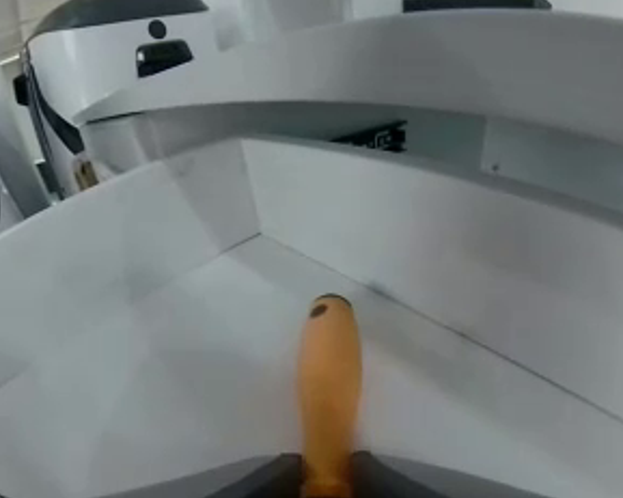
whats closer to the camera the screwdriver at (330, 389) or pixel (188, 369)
The screwdriver at (330, 389)
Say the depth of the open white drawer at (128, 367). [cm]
About 15.9 centimetres
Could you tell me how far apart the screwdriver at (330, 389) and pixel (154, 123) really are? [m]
About 0.199 metres
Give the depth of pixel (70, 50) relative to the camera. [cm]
About 67.0 centimetres
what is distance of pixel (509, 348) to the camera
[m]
About 0.129 metres
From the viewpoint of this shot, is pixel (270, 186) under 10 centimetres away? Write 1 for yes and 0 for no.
0
